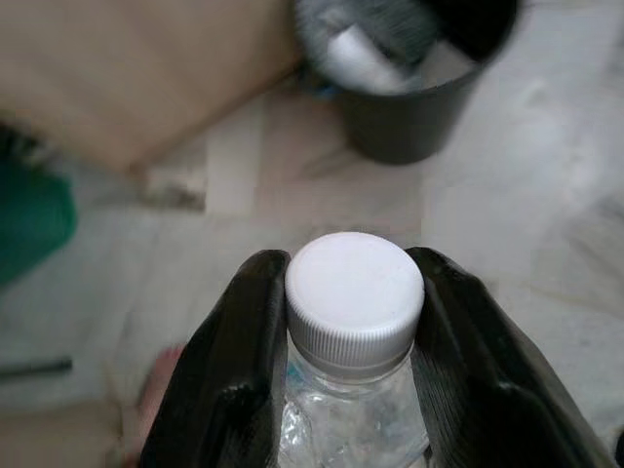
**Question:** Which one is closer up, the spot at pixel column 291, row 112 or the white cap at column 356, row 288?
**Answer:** The closer one is the white cap at column 356, row 288.

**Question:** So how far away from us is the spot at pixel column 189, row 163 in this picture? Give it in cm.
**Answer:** It's roughly 88.6 centimeters from the lens.

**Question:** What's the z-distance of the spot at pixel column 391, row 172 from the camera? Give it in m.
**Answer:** Somewhere near 0.802 meters.

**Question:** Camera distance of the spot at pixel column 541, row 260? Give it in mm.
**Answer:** It's 661 millimeters away.

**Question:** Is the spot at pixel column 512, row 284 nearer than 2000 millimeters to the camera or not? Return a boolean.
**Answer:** True

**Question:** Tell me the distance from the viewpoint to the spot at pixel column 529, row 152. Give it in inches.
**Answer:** Roughly 29.4 inches.

